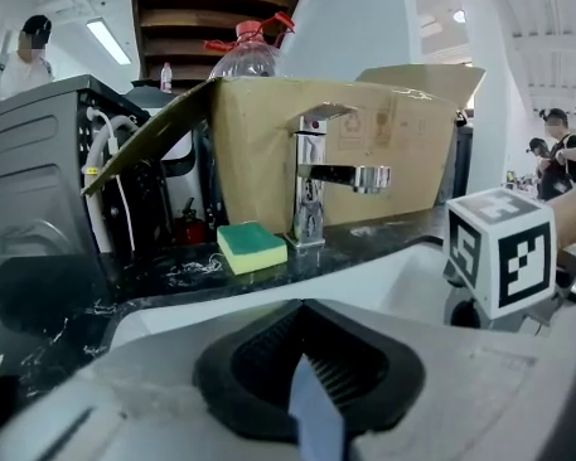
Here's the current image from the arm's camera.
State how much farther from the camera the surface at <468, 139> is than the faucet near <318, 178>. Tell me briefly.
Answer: by 29.3 inches
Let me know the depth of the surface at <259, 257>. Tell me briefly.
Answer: It's 7.9 inches away.
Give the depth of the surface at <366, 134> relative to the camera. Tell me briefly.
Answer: I'd estimate 10.7 inches.
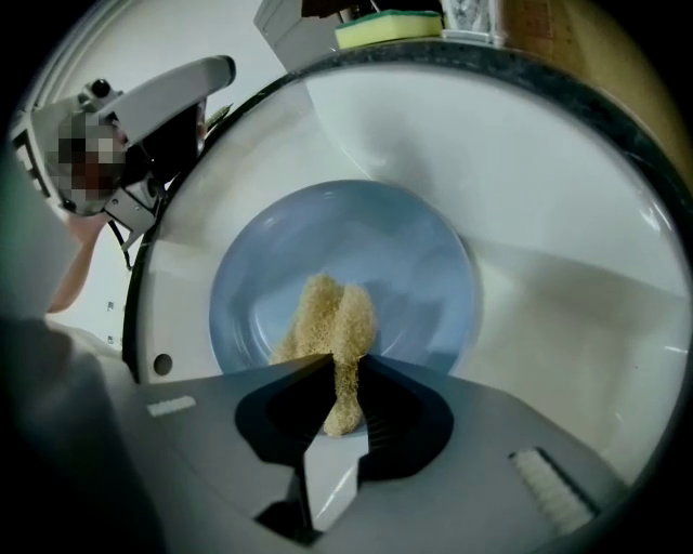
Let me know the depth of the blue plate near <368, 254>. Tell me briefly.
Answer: It's 7.0 inches away.
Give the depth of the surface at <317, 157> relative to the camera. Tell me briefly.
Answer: I'd estimate 7.9 inches.
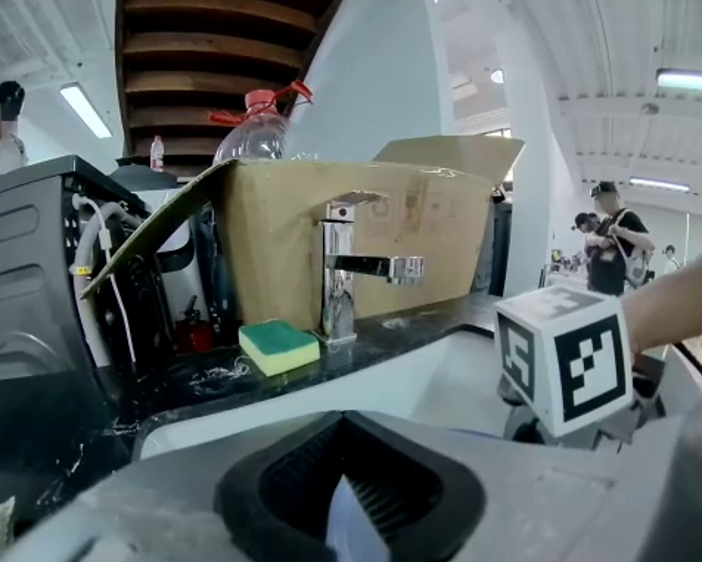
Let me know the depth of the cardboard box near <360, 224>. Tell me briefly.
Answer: It's 12.5 inches away.
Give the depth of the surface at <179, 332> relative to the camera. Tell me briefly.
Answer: I'd estimate 26.0 inches.
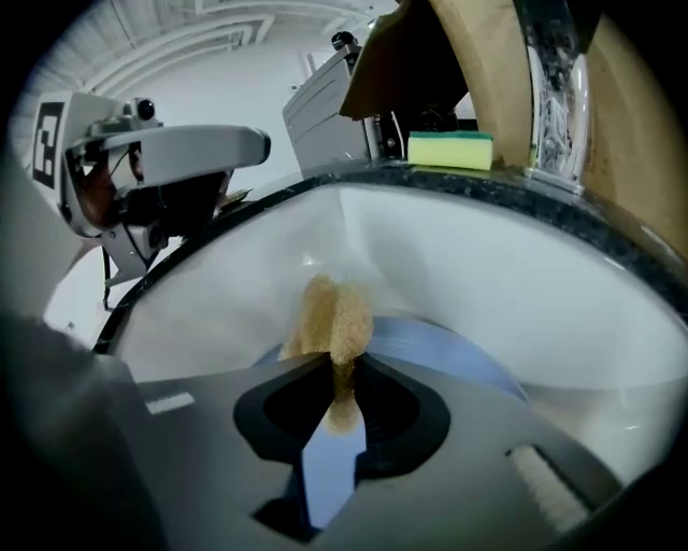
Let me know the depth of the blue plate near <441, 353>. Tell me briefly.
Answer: It's 5.2 inches away.
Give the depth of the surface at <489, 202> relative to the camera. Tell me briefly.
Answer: I'd estimate 2.8 inches.
